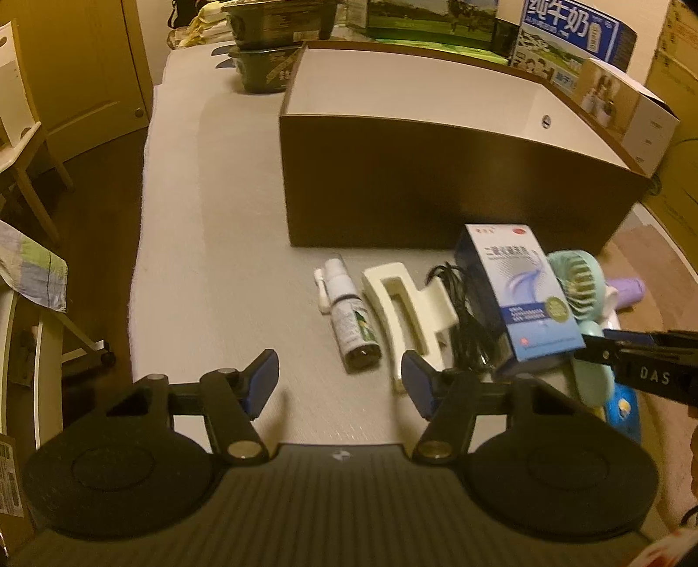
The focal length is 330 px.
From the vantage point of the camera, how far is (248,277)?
25.1cm

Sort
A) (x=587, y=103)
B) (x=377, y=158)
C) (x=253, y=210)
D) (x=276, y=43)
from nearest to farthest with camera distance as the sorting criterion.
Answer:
(x=377, y=158) < (x=253, y=210) < (x=587, y=103) < (x=276, y=43)

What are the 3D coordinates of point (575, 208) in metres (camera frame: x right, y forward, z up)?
(0.205, 0.237, 0.066)

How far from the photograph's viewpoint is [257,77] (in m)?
0.452

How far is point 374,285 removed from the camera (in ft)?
0.721

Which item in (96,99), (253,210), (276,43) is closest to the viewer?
(253,210)

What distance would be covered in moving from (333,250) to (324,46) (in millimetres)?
271

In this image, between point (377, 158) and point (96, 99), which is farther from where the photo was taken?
point (96, 99)

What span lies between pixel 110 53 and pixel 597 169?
1842 millimetres

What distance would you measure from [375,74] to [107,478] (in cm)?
44.9

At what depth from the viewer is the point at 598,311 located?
19.9 cm

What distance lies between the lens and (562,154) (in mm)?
192

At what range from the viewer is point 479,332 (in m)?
0.213

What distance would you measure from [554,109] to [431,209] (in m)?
0.303

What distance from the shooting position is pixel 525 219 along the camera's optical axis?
0.249m

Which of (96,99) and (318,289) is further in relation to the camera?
(96,99)

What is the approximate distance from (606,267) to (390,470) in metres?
0.371

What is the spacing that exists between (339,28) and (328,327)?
1.897ft

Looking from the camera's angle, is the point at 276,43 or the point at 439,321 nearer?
the point at 439,321

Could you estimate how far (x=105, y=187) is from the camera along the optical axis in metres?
1.062

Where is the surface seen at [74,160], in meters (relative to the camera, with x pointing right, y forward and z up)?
(-1.485, 1.202, 0.664)

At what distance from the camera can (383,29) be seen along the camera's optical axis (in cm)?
42.7

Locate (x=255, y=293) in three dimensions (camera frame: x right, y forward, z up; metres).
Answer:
(-0.072, 0.243, -0.008)
